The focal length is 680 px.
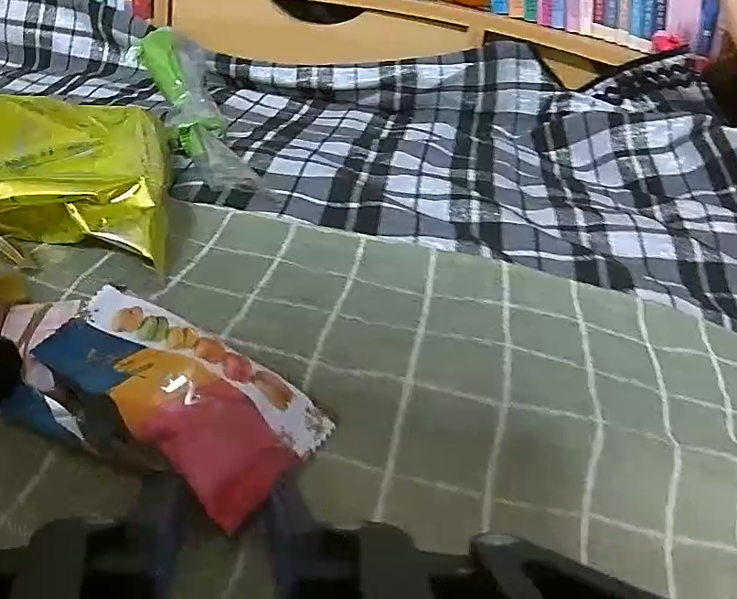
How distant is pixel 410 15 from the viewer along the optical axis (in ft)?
1.580

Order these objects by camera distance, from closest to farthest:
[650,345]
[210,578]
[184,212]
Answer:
[210,578] → [650,345] → [184,212]

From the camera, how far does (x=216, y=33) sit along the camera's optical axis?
0.496m

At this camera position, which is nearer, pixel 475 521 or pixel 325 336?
pixel 475 521

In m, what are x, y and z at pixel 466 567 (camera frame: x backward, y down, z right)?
(-0.088, 0.036, 0.015)

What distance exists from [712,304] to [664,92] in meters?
0.218

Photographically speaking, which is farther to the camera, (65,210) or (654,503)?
(65,210)

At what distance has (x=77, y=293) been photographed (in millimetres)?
222

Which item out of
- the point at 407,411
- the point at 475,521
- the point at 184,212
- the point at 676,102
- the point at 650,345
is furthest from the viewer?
the point at 676,102

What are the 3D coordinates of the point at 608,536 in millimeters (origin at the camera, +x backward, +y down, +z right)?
(-180, 66, 72)

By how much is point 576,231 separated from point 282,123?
201 mm

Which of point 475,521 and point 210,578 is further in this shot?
point 475,521

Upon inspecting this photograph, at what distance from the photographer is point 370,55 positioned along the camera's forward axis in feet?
1.604

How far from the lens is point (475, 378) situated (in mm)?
217

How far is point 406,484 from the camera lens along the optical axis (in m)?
0.186

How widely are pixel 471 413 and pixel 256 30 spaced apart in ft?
1.285

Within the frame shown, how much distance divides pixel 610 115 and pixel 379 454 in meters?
0.353

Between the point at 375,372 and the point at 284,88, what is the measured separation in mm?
330

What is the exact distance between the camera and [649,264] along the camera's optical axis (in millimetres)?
321

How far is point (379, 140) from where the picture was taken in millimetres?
417

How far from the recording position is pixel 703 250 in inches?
12.80

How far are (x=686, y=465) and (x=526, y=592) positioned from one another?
0.510 feet

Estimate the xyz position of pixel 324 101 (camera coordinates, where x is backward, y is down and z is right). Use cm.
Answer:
(-48.3, -14.3, -2.9)
